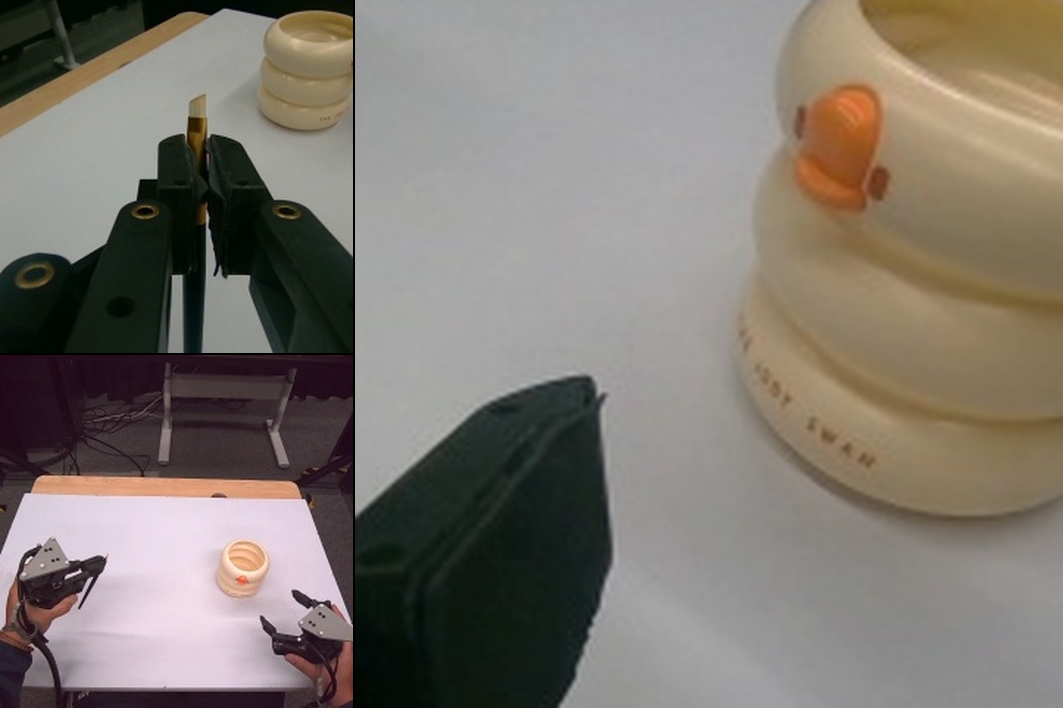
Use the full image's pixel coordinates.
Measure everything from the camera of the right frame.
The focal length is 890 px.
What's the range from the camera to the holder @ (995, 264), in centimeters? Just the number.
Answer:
15.4
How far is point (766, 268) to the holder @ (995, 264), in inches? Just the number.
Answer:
2.3
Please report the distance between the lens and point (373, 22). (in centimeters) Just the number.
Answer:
36.5
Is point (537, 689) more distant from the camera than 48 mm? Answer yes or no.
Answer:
Yes
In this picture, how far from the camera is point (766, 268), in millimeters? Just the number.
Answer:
197
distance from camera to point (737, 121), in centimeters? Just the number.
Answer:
34.5
